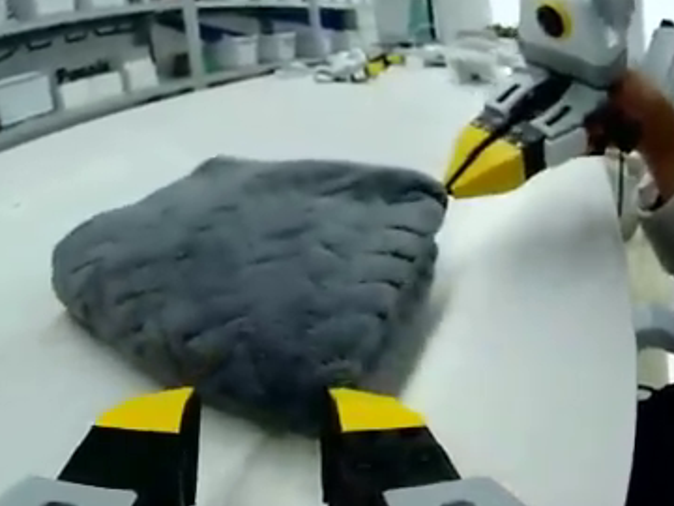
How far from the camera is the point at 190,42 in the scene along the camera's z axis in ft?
7.403

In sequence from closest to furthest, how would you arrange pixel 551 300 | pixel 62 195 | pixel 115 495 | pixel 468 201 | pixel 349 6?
pixel 115 495, pixel 551 300, pixel 468 201, pixel 62 195, pixel 349 6

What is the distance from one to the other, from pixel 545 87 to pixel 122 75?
273.7 centimetres

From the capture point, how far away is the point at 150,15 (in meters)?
2.503

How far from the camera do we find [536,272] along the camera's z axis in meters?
0.240

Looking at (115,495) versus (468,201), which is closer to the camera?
(115,495)

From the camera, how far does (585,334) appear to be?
0.609 feet

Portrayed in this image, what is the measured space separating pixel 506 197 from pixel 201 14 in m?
3.649

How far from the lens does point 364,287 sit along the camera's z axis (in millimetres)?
159

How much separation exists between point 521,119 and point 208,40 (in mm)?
3693

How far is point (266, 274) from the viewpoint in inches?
6.74

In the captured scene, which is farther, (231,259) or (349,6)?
(349,6)

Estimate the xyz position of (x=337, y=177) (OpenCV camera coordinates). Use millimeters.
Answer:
(1, -43, 225)

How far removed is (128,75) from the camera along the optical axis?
2218mm

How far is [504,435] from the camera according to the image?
14.2cm

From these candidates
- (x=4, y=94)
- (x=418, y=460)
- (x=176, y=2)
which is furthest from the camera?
(x=176, y=2)

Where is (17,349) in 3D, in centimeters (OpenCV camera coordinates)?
(-18.3, 6.4, 17.4)

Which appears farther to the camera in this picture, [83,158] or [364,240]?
[83,158]

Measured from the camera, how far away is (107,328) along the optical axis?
174 millimetres

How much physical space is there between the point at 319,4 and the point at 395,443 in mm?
4299

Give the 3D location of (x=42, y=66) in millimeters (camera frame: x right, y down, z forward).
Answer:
(-1954, -1260, 1926)

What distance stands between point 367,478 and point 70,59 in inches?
120.92

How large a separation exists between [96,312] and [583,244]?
32.6cm
